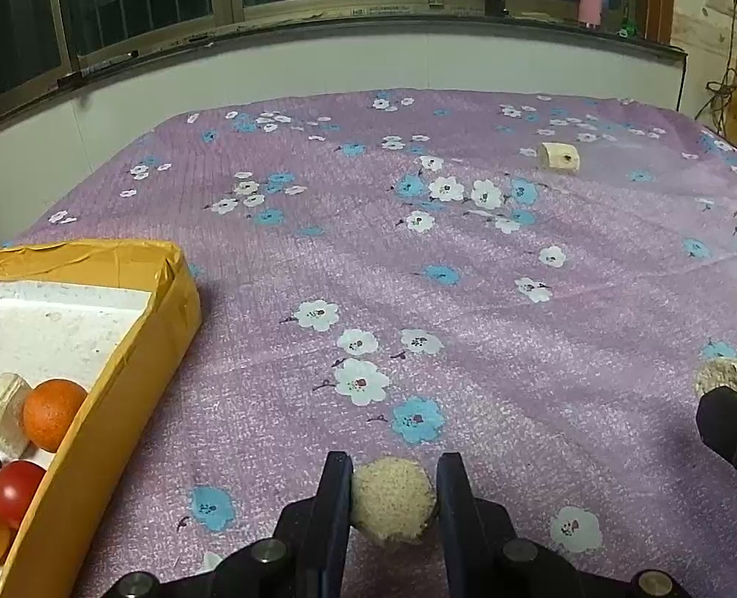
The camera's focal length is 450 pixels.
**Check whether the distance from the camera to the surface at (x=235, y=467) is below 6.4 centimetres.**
no

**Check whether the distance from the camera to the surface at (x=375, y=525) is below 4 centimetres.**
no

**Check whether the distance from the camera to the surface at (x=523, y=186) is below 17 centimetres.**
no

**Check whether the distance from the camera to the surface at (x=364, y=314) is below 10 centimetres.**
no

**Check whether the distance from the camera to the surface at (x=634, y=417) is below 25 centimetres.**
yes

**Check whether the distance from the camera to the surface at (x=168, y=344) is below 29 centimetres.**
yes

